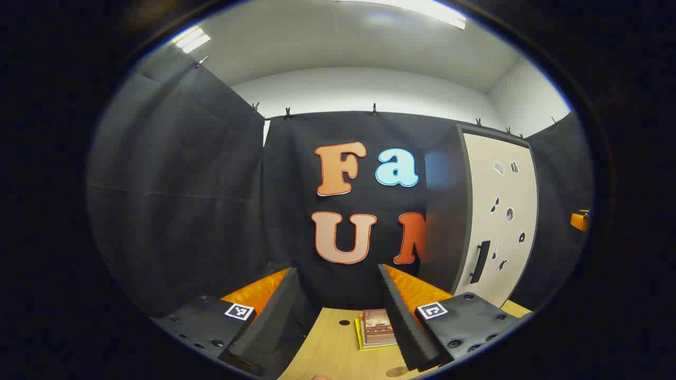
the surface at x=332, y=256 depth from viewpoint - 84.4 centimetres
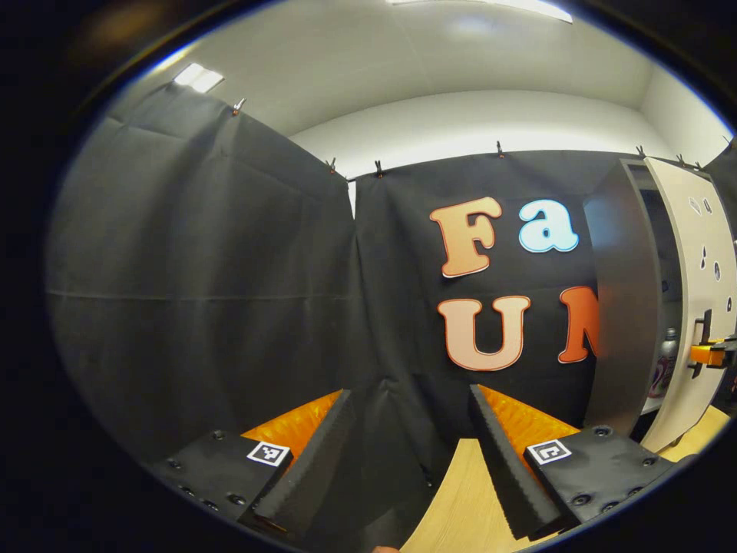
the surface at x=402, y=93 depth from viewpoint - 151.2 centimetres
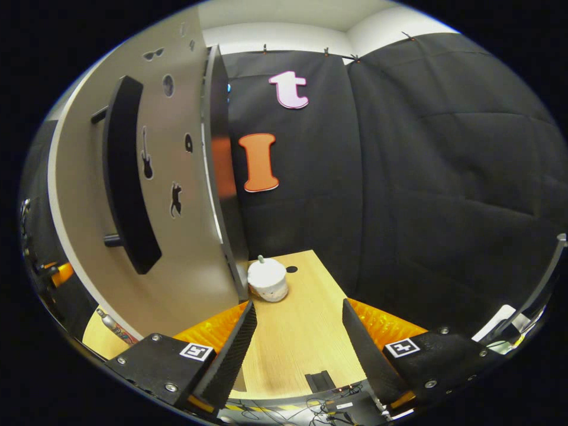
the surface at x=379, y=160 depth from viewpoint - 76.4 centimetres
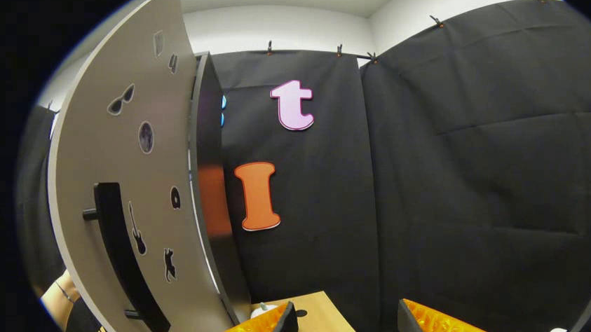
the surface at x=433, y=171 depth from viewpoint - 64.0 centimetres
